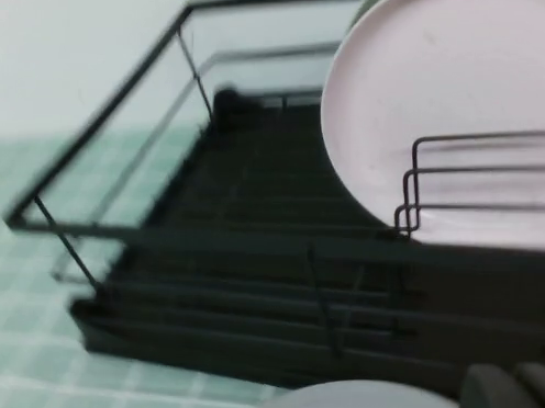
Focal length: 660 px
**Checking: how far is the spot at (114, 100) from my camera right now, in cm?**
52.2 centimetres

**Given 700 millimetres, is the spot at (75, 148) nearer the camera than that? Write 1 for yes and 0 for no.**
1

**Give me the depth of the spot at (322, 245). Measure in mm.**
320 millimetres

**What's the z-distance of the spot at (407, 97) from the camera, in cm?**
42.6 centimetres

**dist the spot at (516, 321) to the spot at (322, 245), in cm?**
14.5 centimetres

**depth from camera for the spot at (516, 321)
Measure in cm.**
39.2 centimetres

